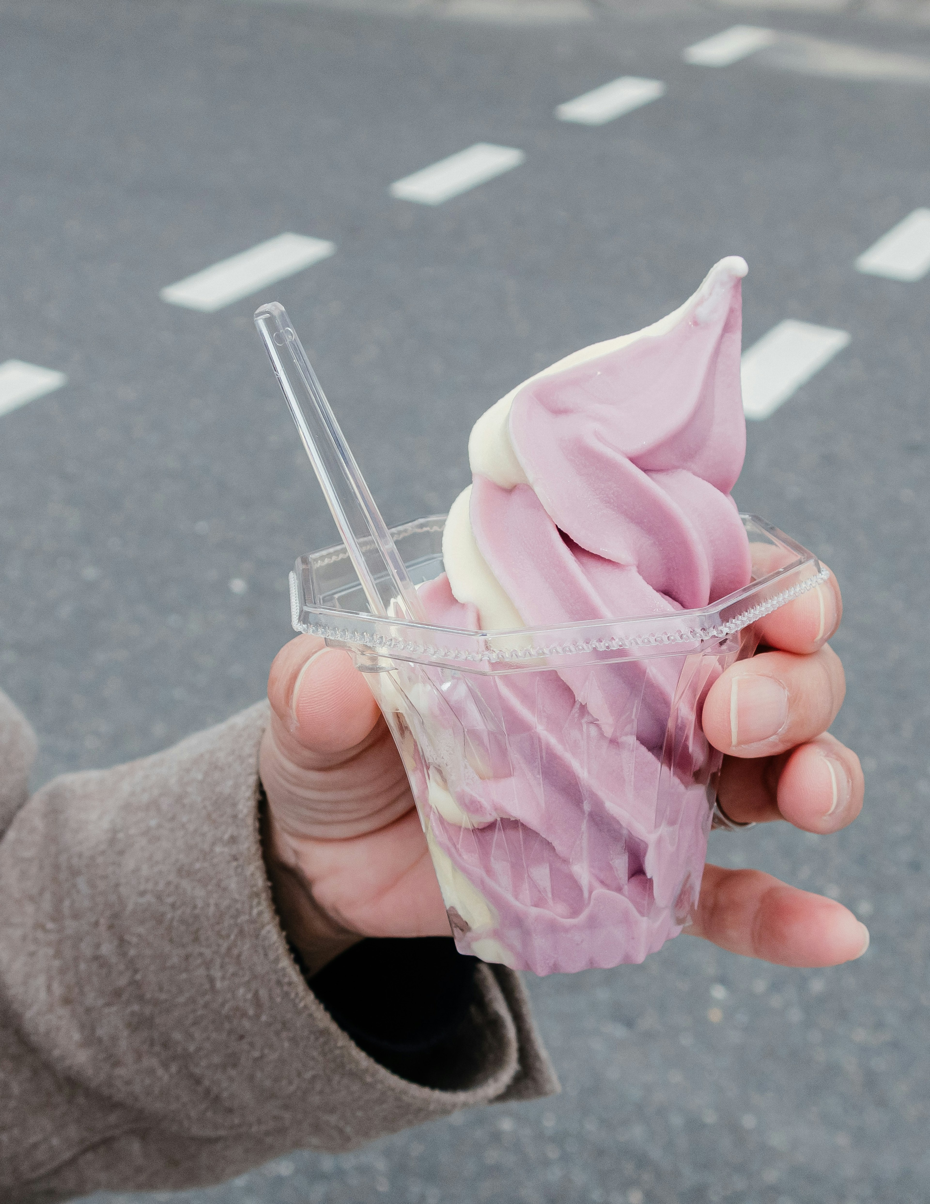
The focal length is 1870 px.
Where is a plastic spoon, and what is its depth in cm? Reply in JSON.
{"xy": [339, 472], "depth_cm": 33.7}
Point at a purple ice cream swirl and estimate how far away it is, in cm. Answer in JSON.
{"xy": [575, 556], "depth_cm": 34.0}
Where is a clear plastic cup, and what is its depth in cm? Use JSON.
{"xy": [555, 754], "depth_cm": 32.6}
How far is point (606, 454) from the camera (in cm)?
34.1
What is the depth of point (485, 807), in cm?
33.1
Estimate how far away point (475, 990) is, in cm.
42.4
